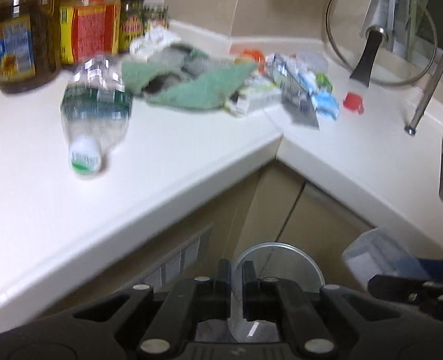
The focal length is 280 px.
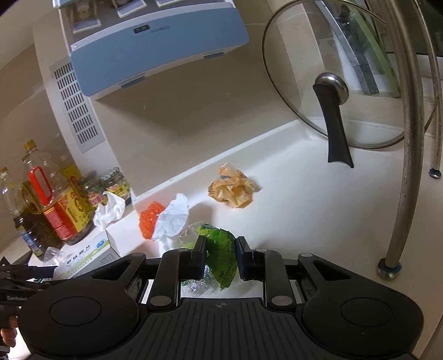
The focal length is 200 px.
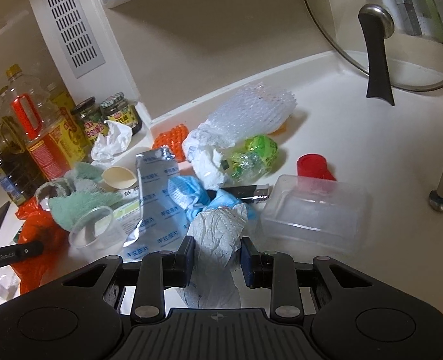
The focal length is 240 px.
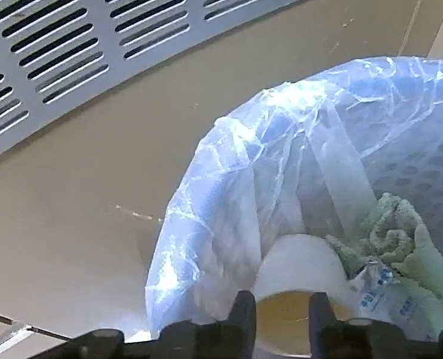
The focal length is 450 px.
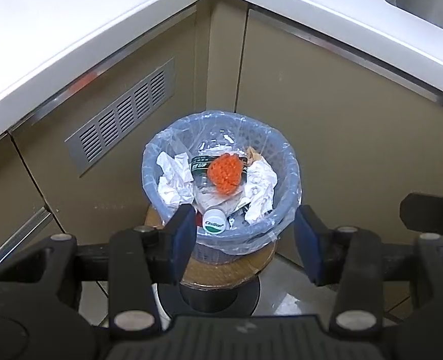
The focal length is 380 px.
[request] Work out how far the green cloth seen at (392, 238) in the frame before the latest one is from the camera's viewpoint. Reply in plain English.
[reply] Roughly 268 mm.
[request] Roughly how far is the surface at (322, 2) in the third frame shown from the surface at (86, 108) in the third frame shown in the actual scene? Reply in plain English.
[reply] Just about 583 mm.
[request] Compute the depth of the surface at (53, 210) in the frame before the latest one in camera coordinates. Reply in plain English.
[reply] Looks like 232 mm.
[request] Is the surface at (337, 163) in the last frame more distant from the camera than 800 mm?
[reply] No
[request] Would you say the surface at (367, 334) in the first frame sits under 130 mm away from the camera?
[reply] Yes
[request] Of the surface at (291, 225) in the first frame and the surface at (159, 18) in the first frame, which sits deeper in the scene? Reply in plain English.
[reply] The surface at (159, 18) in the first frame is the more distant one.
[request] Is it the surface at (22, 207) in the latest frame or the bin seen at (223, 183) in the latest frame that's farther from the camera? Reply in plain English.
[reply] Looks like the bin seen at (223, 183) in the latest frame.
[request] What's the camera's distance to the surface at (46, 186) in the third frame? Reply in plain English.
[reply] Looks like 295 mm.
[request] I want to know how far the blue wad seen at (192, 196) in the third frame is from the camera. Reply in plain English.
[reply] That's 238 mm.
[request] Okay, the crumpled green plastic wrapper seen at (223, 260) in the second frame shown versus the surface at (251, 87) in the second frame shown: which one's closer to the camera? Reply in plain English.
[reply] The crumpled green plastic wrapper seen at (223, 260) in the second frame shown is closer to the camera.
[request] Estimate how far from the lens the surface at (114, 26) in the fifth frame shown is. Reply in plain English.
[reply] 406 mm from the camera.
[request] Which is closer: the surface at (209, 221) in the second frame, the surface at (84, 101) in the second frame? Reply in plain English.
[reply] The surface at (209, 221) in the second frame is nearer.
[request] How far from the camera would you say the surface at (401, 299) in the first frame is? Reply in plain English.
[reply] Roughly 141 mm from the viewpoint.
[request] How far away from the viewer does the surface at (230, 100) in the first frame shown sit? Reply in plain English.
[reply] The surface at (230, 100) in the first frame shown sits about 369 mm away.
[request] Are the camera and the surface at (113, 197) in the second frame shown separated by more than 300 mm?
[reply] Yes
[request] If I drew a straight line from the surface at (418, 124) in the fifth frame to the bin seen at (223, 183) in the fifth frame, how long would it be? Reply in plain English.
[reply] I'd say 309 mm.
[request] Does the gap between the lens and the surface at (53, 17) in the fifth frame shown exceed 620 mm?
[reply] No
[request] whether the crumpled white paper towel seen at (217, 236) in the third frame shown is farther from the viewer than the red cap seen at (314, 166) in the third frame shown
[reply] No
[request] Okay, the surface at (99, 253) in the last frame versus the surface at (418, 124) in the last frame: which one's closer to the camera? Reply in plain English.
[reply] I'd say the surface at (99, 253) in the last frame.
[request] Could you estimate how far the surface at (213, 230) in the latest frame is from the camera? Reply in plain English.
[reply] 536 mm or so.
